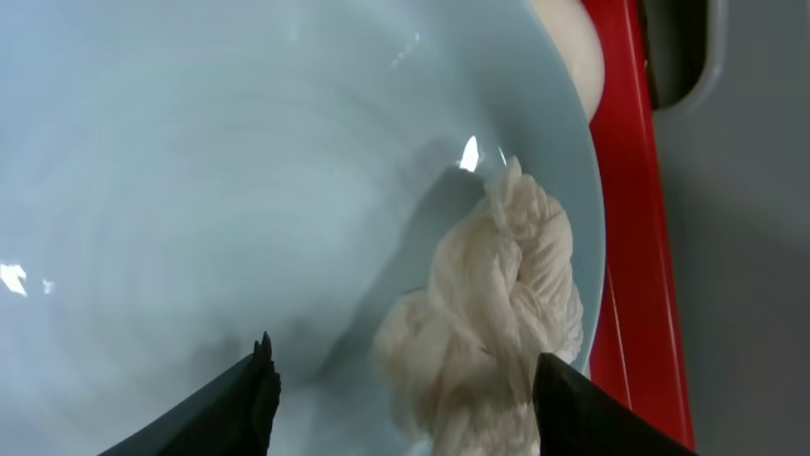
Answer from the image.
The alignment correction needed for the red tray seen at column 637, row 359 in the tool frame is 9 cm to the right and 4 cm down.
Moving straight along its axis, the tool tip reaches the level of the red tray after 4 cm.
